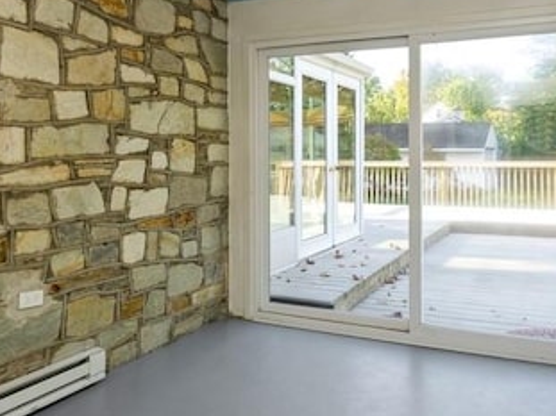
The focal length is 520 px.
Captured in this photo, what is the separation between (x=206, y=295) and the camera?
4076mm

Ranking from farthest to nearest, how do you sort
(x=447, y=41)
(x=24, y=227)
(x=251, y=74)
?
(x=251, y=74)
(x=447, y=41)
(x=24, y=227)

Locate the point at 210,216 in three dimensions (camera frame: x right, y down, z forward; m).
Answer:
(-0.49, 0.05, 4.03)

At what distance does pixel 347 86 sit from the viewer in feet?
17.6

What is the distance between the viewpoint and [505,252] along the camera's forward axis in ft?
11.4

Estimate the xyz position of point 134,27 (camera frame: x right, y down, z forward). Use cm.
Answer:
(-88, -114, 328)

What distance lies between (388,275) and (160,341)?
7.25 feet

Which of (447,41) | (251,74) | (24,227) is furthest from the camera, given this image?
(251,74)

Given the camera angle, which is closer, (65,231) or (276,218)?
(65,231)

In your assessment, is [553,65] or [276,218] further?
[276,218]

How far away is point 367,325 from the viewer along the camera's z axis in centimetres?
380

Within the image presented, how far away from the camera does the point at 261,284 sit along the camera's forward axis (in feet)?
13.8

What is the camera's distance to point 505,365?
3.19 metres

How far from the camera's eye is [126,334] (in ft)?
11.2

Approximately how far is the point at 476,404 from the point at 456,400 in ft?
0.33

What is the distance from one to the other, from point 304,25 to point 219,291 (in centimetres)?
214

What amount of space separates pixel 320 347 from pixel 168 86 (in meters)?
2.03

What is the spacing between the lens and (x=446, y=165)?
3.46 metres

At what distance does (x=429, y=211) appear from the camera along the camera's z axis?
11.6 ft

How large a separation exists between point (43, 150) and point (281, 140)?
2250 mm

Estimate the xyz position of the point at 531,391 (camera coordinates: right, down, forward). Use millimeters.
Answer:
(1382, 990, 2818)

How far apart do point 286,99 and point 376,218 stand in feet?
4.64

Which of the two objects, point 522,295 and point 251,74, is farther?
point 251,74
